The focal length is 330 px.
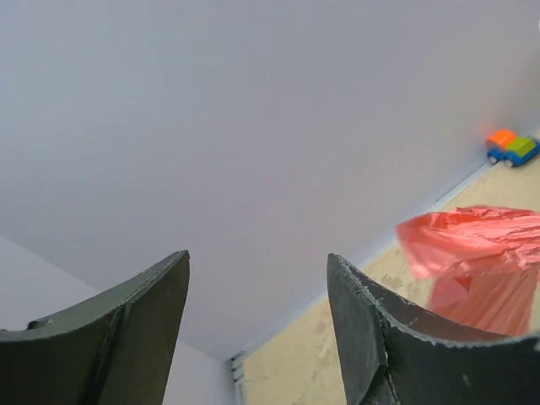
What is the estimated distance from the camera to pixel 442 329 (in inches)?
2.76

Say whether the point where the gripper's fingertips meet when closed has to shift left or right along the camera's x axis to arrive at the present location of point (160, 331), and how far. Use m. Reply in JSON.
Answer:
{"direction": "left", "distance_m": 0.030}

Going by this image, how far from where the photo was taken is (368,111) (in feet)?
1.996

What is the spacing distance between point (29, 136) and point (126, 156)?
0.482 ft

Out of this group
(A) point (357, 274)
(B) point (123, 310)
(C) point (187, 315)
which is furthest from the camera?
(C) point (187, 315)

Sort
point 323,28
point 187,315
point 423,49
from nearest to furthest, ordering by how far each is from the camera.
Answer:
point 323,28, point 423,49, point 187,315

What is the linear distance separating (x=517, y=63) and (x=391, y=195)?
0.336m

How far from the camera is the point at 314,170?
642 mm

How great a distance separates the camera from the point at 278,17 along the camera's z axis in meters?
0.512

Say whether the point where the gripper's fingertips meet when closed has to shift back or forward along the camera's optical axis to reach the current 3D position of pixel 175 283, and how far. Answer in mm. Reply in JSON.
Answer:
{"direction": "back", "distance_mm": 24}

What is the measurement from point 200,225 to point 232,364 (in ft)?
1.320

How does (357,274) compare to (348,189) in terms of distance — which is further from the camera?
(348,189)

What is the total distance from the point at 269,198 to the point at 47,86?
0.405 metres

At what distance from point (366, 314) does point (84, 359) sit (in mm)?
66

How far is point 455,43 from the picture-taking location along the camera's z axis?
0.581 metres

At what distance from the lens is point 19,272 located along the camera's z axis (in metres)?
0.562

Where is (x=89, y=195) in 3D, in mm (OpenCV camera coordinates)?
(-332, -18, 581)

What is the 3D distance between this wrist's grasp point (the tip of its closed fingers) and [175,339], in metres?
0.047

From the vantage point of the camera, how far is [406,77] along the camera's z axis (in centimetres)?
59.3

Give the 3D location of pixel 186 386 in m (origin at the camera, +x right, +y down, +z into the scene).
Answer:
(-0.187, 0.381, 0.688)

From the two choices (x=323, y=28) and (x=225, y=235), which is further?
(x=225, y=235)

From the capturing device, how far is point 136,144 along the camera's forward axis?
1.826 ft

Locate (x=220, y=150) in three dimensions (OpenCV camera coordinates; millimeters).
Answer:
(-98, -98, 591)

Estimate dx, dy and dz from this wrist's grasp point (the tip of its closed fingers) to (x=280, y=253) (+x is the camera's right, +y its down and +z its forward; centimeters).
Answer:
(1.9, 8.0, 56.7)

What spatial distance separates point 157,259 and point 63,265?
0.576 feet

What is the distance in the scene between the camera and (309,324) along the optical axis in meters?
0.723

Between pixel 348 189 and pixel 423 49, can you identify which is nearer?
pixel 423 49
